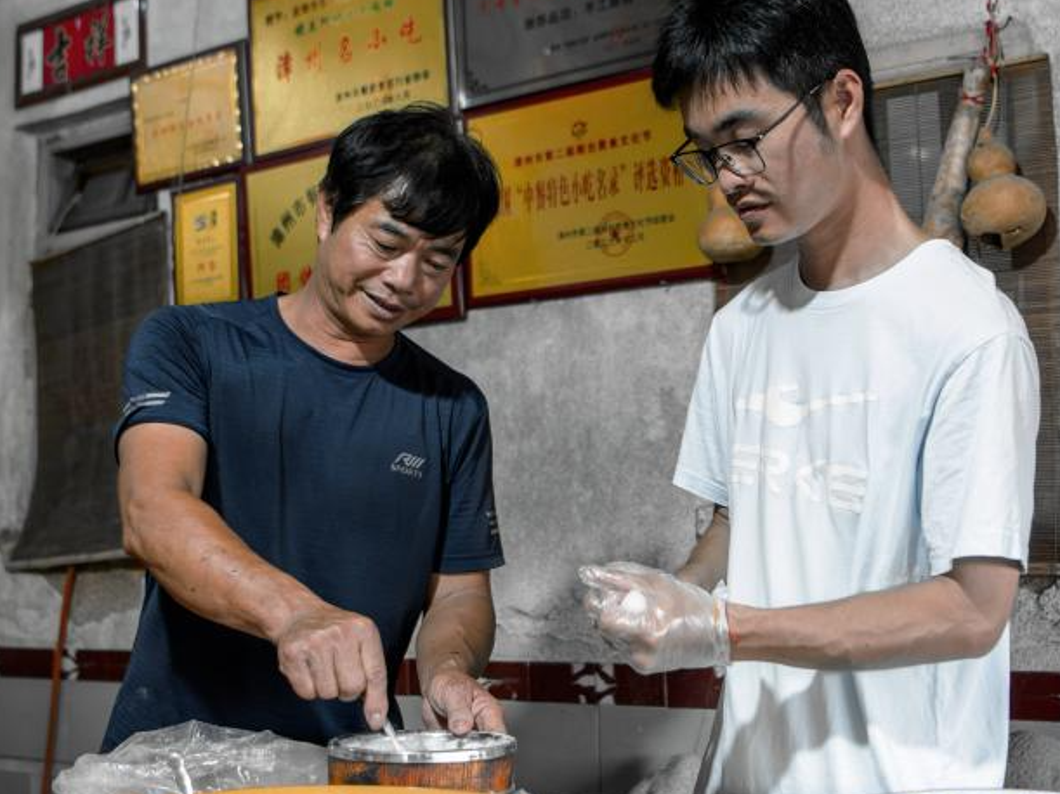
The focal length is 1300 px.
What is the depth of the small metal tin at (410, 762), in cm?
137.2
